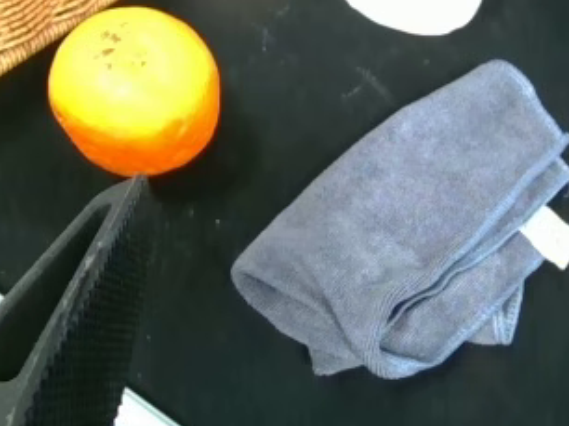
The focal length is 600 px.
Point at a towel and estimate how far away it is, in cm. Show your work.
Pixel: (415, 227)
Opposite edges: (349, 148), (512, 334)
Apparent size = sqrt((512 - 349)**2 + (334 - 148)**2) = 247 px
Physical size ~ 12.0 cm
Distance = focal length * physical size / apparent size = 600 * 12.0 / 247 = 29.1 cm
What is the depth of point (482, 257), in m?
0.291
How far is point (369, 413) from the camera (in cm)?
27.1
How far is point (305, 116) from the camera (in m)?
0.319
